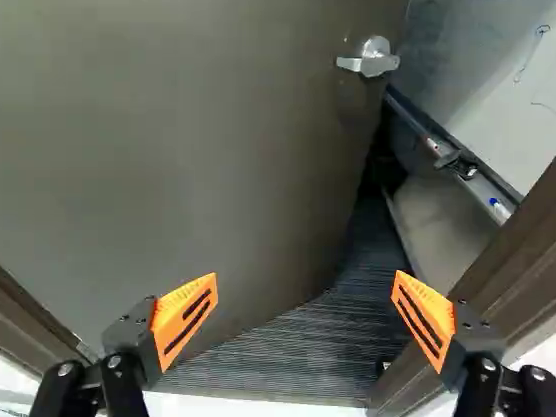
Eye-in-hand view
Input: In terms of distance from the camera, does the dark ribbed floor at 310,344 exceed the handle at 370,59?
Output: yes
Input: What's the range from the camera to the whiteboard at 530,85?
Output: 65.7 centimeters
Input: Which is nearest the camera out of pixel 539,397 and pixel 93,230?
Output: pixel 539,397
